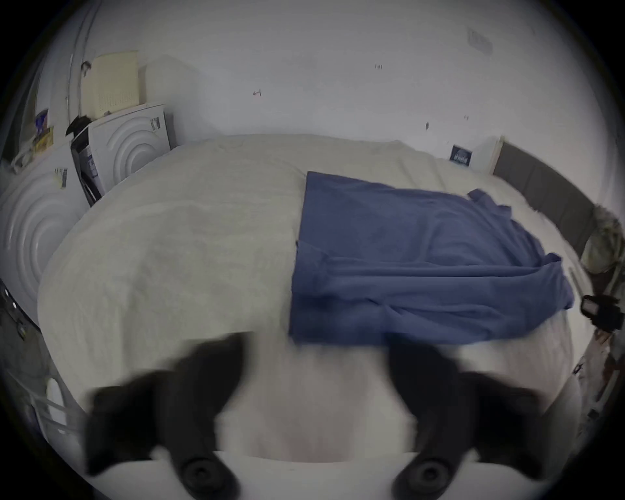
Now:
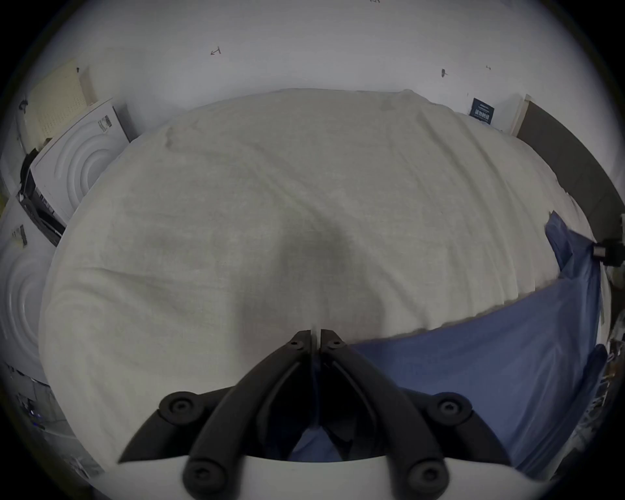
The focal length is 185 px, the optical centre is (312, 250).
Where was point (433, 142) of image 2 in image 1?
[400, 171]
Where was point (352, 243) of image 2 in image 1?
[344, 198]
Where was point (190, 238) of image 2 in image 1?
[264, 190]
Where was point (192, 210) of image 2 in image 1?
[262, 182]
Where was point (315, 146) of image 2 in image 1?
[328, 167]
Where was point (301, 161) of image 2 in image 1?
[321, 172]
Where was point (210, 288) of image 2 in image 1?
[278, 205]
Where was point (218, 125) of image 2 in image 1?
[264, 150]
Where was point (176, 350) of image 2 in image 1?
[254, 224]
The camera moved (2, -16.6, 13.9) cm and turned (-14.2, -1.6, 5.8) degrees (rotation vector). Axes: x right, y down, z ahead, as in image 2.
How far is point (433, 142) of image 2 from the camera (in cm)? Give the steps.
Same point in image 1: (400, 171)
Lens distortion: too large to triangulate
Depth by eye ≈ 24.7 cm
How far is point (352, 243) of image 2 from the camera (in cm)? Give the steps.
Same point in image 1: (344, 198)
Lens distortion: small
With the camera's turn undone = (344, 198) rotated by (14.2, 1.6, -5.8) degrees = (345, 139)
Shift in y = 139 - 243 = -104 px
Pixels from centre = 139 - 250 = -111 px
Depth = (focal length × move down - pixels from centre × move ahead) / shift = (185 × (-16.6) - (-111) × 13.9) / (-104) = (-3071 - (-1542.9)) / (-104) = -1528.1 / (-104) = 14.7 cm
